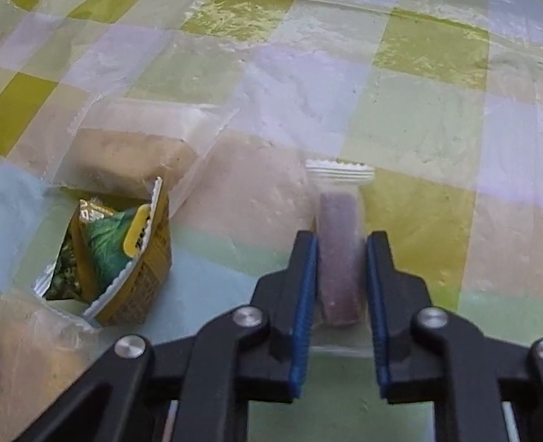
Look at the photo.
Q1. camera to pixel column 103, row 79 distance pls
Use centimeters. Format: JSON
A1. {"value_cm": 19.1}

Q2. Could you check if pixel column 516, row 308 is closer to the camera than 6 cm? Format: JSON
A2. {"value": false}

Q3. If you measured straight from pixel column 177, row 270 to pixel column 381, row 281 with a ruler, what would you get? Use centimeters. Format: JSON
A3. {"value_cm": 7.4}

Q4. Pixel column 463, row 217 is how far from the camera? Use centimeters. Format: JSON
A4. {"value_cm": 12.9}

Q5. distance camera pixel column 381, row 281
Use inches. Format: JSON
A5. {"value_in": 3.8}

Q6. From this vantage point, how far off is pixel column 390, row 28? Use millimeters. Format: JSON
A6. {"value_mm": 178}

